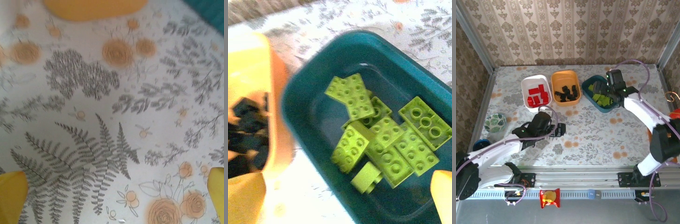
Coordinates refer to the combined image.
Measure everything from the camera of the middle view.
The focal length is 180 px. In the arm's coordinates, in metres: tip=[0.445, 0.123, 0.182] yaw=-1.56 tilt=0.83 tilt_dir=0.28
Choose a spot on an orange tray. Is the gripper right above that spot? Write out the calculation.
Orange tray: pixel (275, 93)
Going straight down, the gripper lands at: (379, 179)
Error right in the picture ≈ -0.133 m
Error up in the picture ≈ 0.115 m
Picture right, in the arm's axes = (cos(yaw), sin(yaw)) = (cos(-1.56), sin(-1.56)) = (0.011, -1.000)
Picture up, in the arm's axes = (-sin(yaw), cos(yaw)) = (1.000, 0.011)
Move = error right · picture right + error up · picture up = -0.133 · (0.011, -1.000) + 0.115 · (1.000, 0.011) = (0.114, 0.134) m
Goal = tip + move = (0.445, 0.123) + (0.114, 0.134) = (0.559, 0.257) m
Distance to move = √(0.114² + 0.134²) = 0.176 m
Lined up (within 0.02 m)? 0.176 ≥ 0.02, so no
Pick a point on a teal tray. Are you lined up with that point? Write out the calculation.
Teal tray: pixel (307, 93)
Going straight down, the gripper lands at: (379, 179)
Error right in the picture ≈ -0.098 m
Error up in the picture ≈ 0.124 m
Picture right, in the arm's axes = (cos(yaw), sin(yaw)) = (cos(-1.56), sin(-1.56)) = (0.011, -1.000)
Picture up, in the arm's axes = (-sin(yaw), cos(yaw)) = (1.000, 0.011)
Move = error right · picture right + error up · picture up = -0.098 · (0.011, -1.000) + 0.124 · (1.000, 0.011) = (0.123, 0.099) m
Goal = tip + move = (0.445, 0.123) + (0.123, 0.099) = (0.568, 0.222) m
Distance to move = √(0.123² + 0.099²) = 0.158 m
Lined up (within 0.02 m)? 0.158 ≥ 0.02, so no
